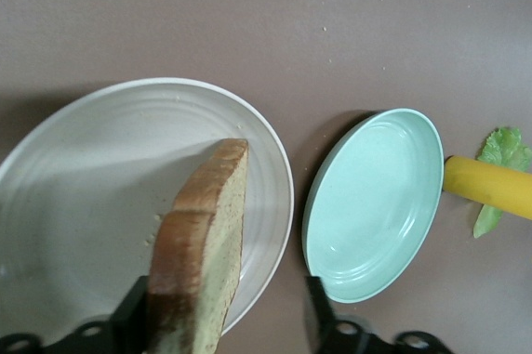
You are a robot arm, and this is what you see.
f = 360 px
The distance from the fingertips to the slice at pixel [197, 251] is 5 centimetres.
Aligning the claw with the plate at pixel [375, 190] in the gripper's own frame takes 14 centimetres right and 1 centimetre up.
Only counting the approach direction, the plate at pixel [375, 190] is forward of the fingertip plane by 21 centimetres.
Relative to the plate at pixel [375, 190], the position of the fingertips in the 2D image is lower.
